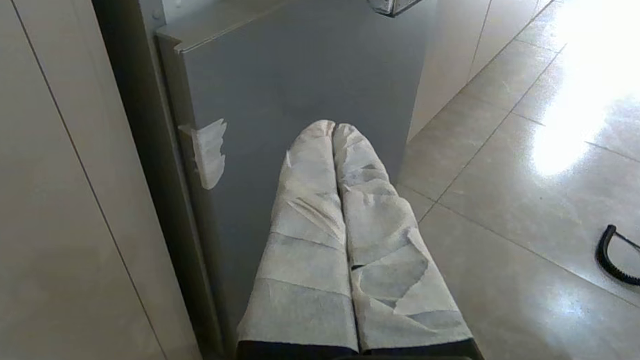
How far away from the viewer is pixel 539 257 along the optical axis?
1298 mm

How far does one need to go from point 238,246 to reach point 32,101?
0.405 meters

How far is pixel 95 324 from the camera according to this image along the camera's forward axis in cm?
63.8

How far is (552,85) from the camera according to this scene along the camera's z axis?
1.833m

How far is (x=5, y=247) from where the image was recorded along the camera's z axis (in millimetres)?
458

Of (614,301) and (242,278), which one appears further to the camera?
(614,301)

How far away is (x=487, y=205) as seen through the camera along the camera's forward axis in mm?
1392

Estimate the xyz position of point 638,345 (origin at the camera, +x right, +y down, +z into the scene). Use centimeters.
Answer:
(78.0, 40.5, 116.1)

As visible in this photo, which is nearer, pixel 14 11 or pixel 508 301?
pixel 14 11

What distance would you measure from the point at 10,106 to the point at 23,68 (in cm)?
3.8

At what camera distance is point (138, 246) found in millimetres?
652

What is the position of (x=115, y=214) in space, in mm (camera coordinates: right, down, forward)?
(-272, 46, 583)

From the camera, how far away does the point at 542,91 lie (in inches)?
70.79

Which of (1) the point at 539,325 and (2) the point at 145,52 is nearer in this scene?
(2) the point at 145,52

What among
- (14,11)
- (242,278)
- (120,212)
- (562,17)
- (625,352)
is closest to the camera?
(14,11)

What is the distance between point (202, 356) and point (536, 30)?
209.2 cm

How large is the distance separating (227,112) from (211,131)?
0.032m

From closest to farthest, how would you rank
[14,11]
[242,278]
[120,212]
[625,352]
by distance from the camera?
[14,11] → [120,212] → [242,278] → [625,352]

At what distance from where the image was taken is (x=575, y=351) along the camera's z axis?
1.139 metres

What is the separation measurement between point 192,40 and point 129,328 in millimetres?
490

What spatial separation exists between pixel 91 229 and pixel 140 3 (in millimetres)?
288

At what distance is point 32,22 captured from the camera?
383 mm

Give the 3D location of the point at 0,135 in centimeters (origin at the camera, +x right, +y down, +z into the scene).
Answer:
(-30.1, -4.2, 40.2)
